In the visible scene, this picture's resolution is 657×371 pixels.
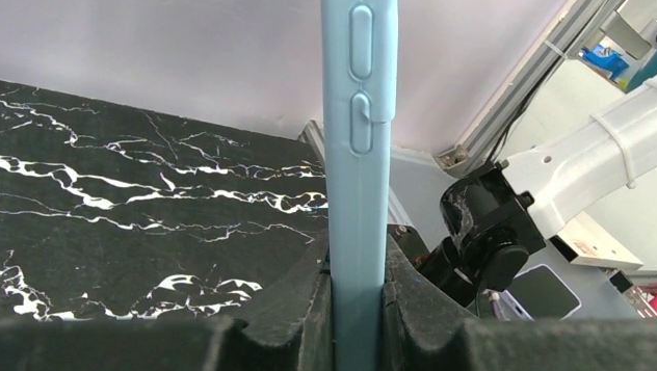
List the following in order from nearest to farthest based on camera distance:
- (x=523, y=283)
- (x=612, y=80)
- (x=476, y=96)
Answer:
(x=523, y=283), (x=476, y=96), (x=612, y=80)

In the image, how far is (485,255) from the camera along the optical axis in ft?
1.224

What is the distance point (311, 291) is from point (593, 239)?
0.826 metres

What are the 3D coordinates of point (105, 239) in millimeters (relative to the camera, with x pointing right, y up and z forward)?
(-160, -39, 337)

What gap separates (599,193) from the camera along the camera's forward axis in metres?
0.355

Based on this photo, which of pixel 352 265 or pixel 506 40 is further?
pixel 506 40

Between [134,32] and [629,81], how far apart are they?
248.5cm

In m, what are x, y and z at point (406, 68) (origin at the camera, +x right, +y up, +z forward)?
(0.108, 0.161, 0.610)

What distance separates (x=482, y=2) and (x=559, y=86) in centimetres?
205.5

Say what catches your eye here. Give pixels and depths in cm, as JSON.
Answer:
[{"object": "phone", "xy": [357, 191], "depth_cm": 8.5}]

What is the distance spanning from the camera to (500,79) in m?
0.693

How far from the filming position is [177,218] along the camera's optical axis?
0.384 metres

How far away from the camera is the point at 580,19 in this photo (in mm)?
615

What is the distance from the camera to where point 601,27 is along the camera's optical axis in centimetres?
62.2

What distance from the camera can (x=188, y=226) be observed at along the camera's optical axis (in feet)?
1.255

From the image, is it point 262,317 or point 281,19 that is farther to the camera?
point 281,19

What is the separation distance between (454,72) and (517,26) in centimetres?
11.0

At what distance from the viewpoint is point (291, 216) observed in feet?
1.494
